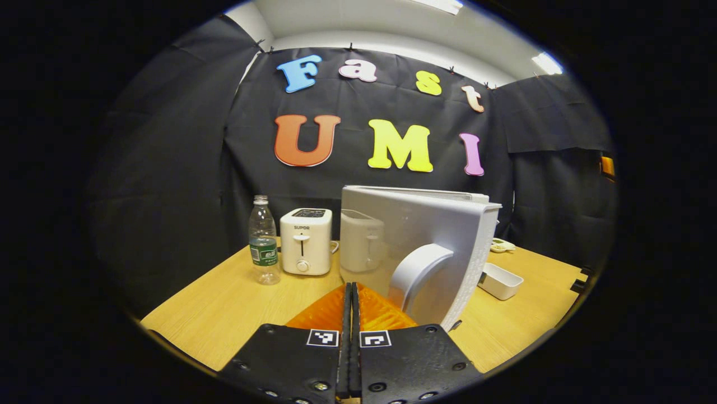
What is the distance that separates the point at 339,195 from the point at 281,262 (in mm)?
436

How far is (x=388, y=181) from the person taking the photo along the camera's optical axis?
81.8 centimetres

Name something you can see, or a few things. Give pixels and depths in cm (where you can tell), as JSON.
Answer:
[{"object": "white toaster", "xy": [306, 240], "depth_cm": 37.2}, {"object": "water bottle", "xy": [263, 247]}, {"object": "wooden table", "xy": [224, 309], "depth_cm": 19.4}]

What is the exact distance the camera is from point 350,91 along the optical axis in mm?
758

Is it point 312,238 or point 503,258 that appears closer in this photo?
point 312,238

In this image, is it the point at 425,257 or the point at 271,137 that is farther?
the point at 271,137

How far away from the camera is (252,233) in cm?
30.6

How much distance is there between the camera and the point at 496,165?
2.820ft

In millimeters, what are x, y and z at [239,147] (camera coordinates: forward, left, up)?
(637, 515, 281)

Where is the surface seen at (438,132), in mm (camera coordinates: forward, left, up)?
(830, -449, 442)

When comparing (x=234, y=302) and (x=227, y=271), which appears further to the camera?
(x=227, y=271)

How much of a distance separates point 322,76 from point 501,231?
4.937 ft

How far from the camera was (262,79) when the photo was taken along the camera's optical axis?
63.5cm

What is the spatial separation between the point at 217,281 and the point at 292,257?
199 millimetres

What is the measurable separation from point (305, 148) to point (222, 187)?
427mm

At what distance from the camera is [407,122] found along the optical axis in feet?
2.672

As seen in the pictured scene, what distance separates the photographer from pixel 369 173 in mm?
803

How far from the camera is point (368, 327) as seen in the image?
0.238ft
